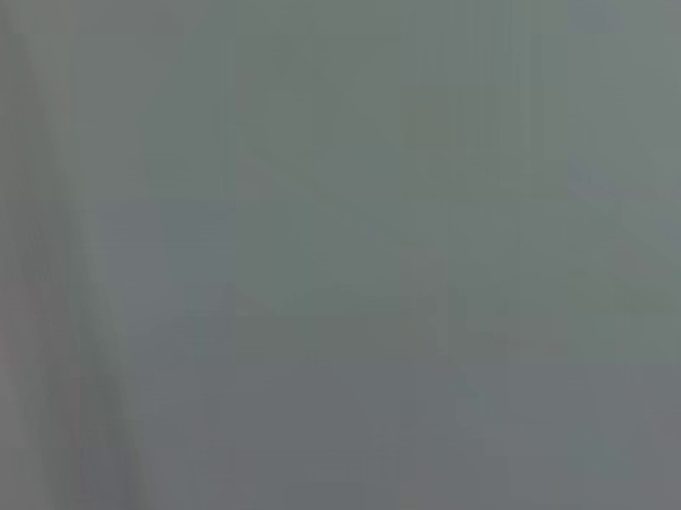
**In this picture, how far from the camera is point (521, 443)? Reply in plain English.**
Measured from the camera, point (521, 443) is 30.0cm away.

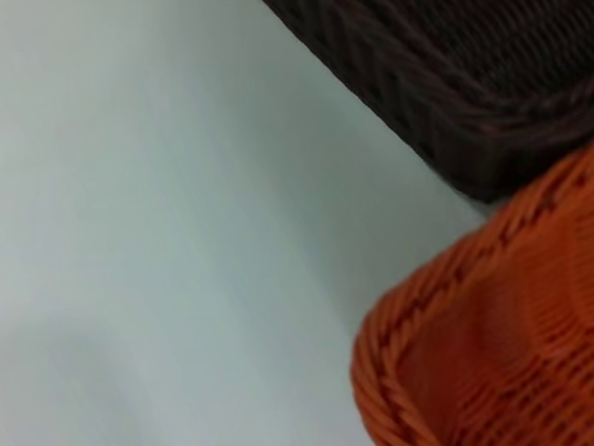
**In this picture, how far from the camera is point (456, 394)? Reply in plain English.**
Measured from the camera, point (456, 394) is 30.0cm away.

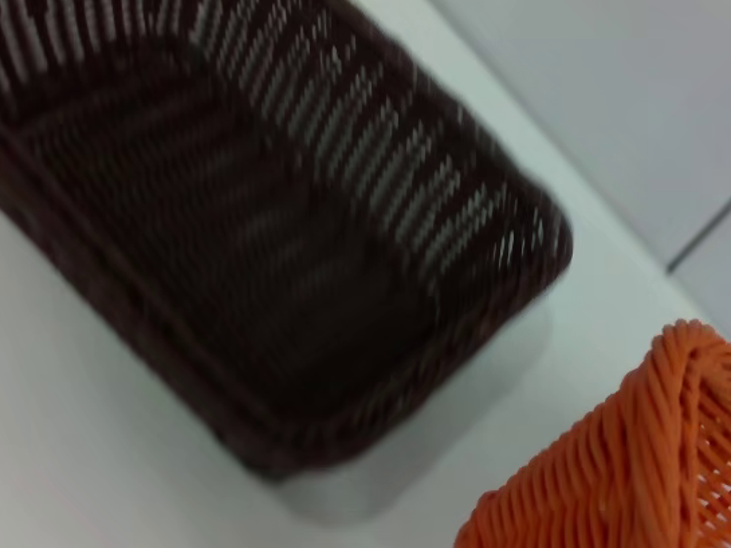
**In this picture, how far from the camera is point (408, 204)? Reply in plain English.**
Measured from the camera, point (408, 204) is 43.9cm away.

